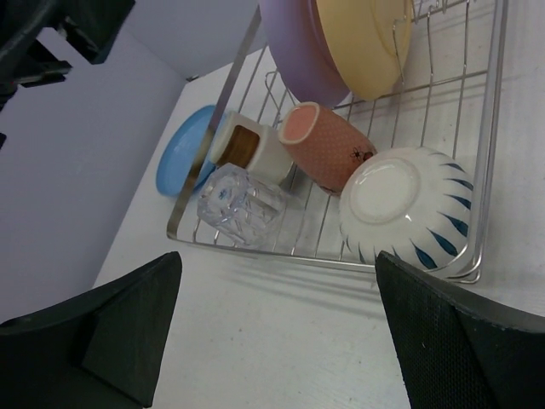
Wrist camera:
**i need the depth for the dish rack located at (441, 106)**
That's 13.3 inches.

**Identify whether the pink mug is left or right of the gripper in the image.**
Going by the photo, right.

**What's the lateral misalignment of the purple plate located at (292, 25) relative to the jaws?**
Roughly 0.5 inches right for the purple plate.

